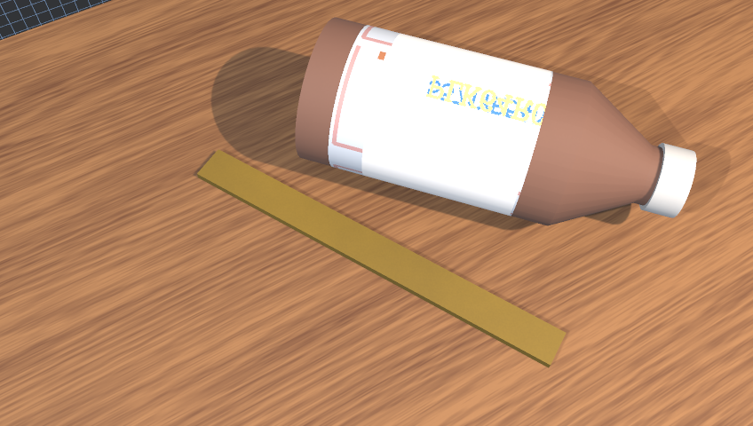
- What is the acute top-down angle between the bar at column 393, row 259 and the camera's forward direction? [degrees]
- 63 deg
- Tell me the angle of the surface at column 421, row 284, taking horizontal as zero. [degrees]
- 0 deg
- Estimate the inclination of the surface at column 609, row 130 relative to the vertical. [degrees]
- 58 deg
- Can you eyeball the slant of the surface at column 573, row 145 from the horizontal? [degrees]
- 33 deg
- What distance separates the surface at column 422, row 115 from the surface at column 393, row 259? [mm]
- 67 mm
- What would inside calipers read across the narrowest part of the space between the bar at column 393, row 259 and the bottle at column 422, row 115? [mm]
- 15 mm
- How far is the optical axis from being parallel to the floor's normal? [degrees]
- 31 deg
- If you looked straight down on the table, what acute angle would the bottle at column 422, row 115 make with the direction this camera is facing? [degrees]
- 77 deg
